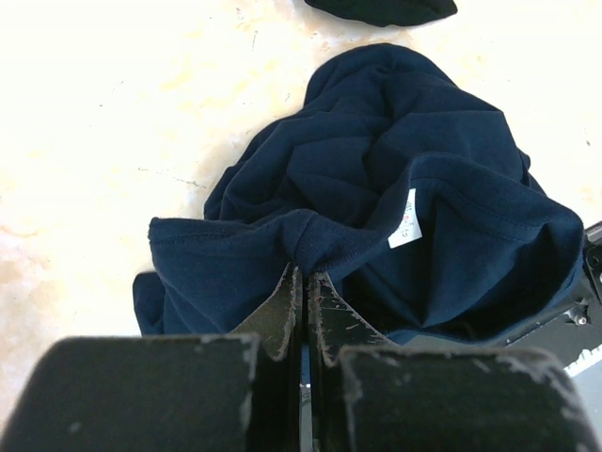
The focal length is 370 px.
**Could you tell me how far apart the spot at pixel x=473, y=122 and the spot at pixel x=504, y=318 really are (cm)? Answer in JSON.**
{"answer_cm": 14.1}

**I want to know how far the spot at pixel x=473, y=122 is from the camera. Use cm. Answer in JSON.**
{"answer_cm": 26.6}

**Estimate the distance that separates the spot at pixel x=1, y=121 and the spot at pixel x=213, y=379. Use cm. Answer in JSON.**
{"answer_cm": 34.6}

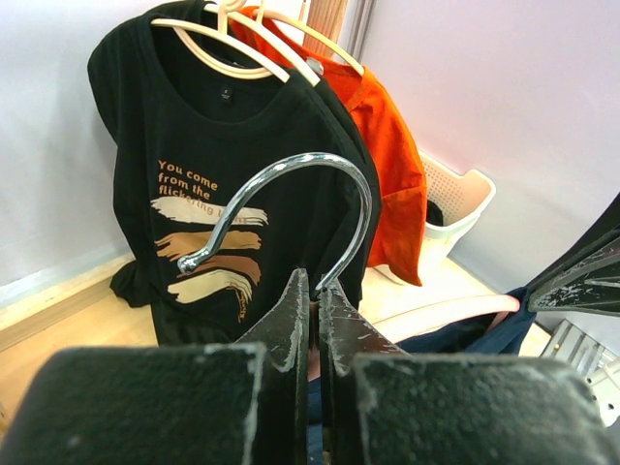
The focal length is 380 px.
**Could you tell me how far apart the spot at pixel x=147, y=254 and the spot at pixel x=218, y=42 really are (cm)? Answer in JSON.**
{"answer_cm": 36.8}

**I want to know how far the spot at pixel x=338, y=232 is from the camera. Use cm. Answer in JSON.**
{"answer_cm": 39.1}

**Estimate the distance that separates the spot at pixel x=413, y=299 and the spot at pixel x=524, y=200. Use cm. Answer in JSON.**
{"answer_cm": 31.6}

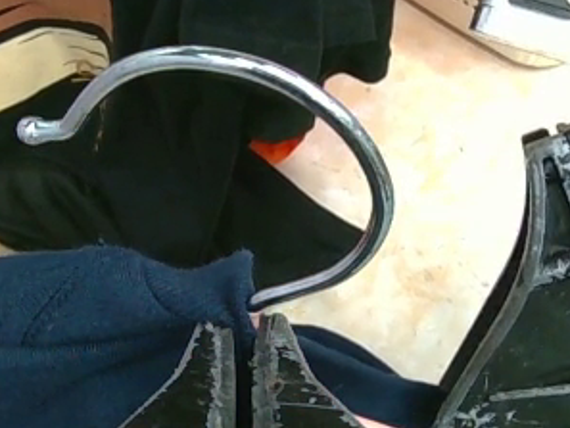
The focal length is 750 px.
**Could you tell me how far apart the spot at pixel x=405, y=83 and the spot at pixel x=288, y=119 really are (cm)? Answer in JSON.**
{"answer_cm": 27.2}

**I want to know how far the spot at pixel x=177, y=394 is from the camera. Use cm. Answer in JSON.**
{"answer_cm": 10.0}

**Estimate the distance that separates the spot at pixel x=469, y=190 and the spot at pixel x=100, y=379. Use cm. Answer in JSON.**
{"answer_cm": 46.5}

